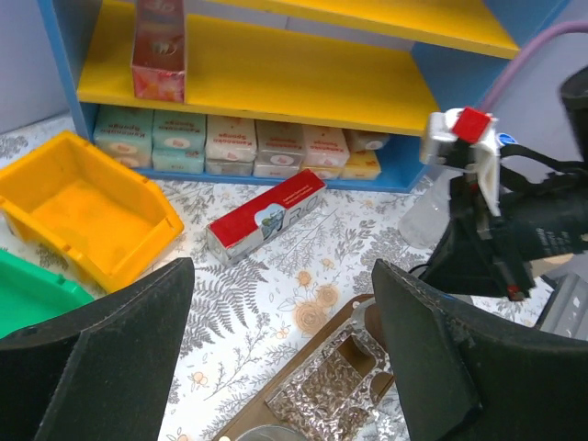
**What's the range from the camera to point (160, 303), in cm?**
11.1 cm

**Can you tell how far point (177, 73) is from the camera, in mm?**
381 mm

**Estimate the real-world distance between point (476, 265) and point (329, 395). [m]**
0.206 m

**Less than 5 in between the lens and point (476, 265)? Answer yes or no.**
no

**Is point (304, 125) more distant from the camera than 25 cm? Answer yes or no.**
yes

